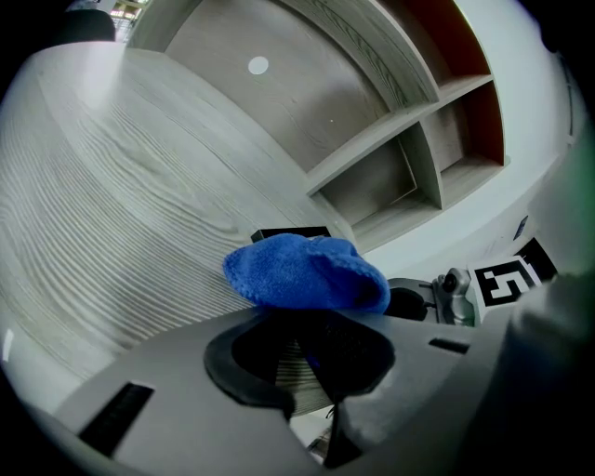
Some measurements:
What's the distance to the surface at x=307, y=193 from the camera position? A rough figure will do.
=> 29 cm
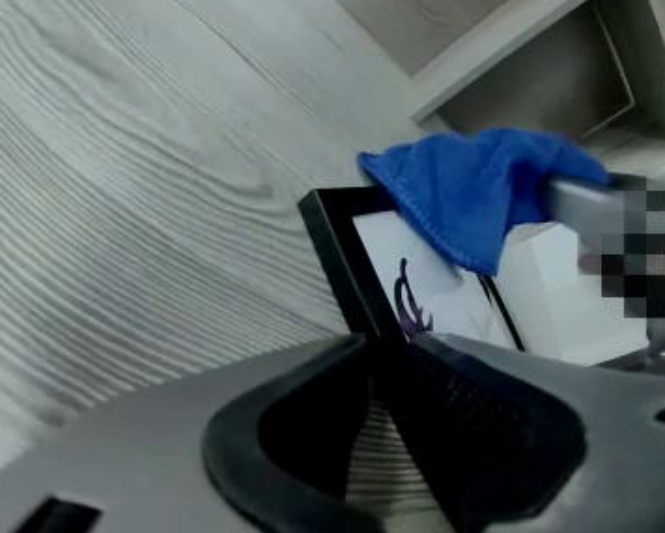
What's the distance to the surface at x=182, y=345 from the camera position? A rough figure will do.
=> 8 cm
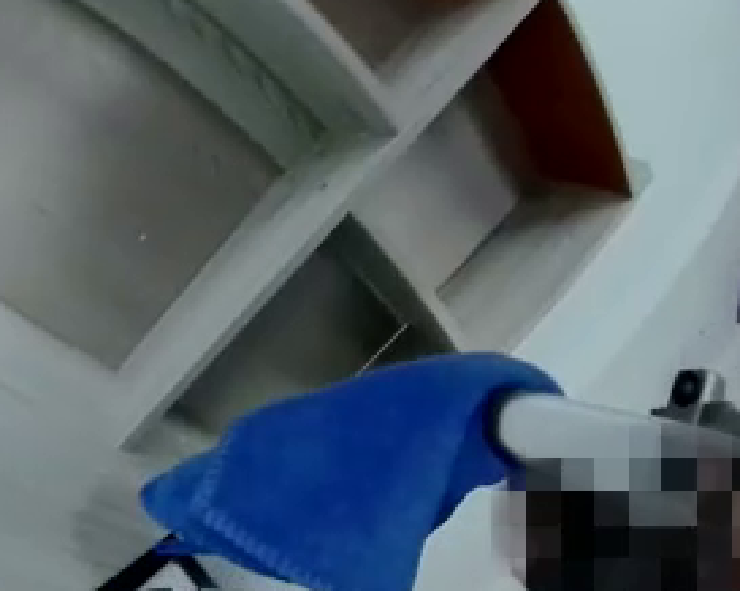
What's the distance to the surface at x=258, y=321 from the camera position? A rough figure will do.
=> 45 cm
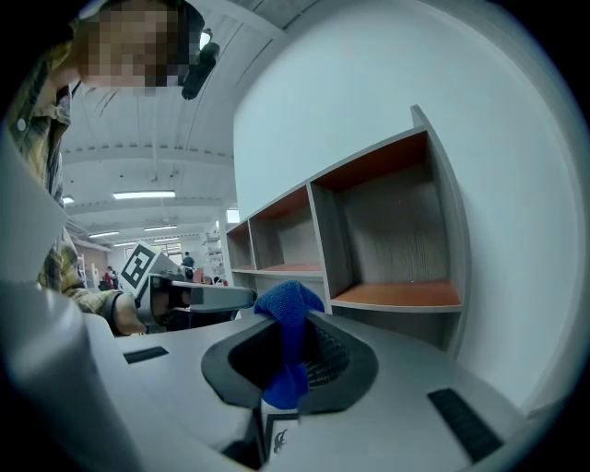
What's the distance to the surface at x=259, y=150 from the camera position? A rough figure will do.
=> 69 cm
